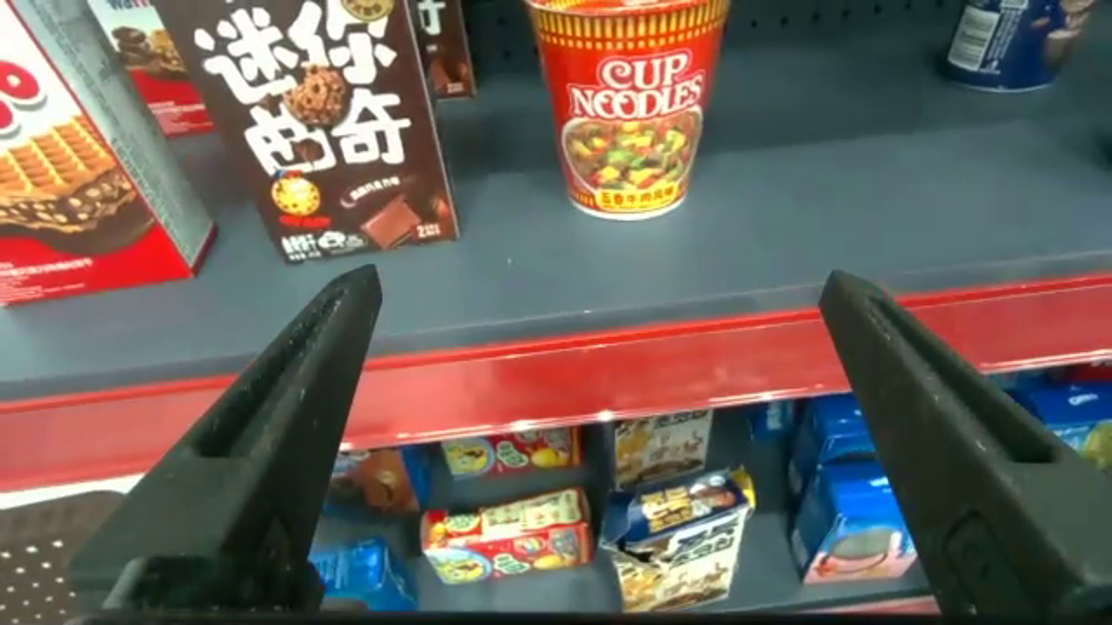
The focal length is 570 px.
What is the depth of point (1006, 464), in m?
0.08
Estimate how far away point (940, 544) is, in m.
0.09
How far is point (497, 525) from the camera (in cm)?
46.7
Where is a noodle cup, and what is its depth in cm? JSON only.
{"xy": [629, 105], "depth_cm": 21.5}
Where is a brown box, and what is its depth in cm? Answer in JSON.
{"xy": [324, 131], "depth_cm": 21.3}
